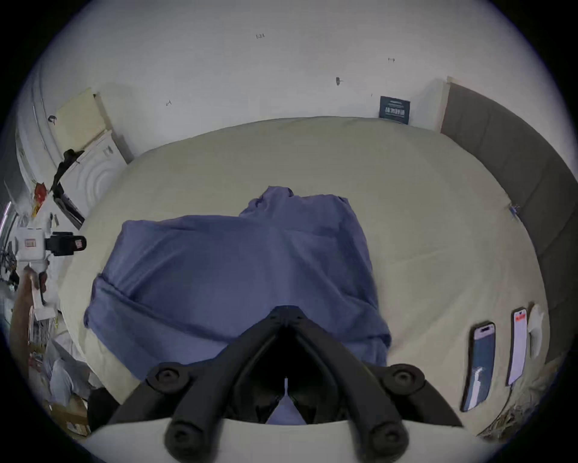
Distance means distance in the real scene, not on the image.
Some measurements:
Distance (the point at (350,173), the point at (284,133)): 34.6 cm
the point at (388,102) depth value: 61.0 cm
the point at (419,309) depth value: 17.8 cm
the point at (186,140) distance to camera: 80.8 cm
